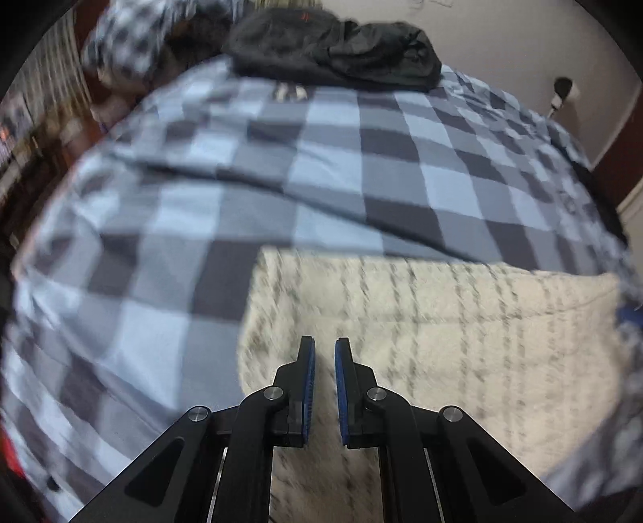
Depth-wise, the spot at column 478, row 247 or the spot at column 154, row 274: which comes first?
the spot at column 154, row 274

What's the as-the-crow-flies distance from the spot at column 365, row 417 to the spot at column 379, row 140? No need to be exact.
about 33 centimetres

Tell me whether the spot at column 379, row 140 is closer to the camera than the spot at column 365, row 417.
no

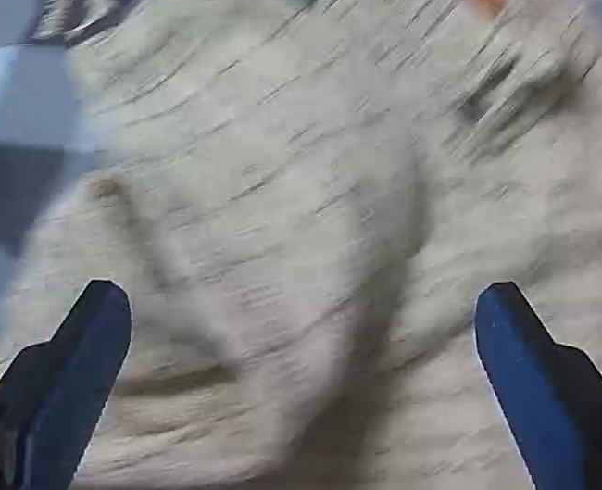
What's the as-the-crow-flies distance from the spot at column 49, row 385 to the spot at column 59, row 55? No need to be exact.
about 39 centimetres

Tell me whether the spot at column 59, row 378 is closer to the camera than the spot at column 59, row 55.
yes

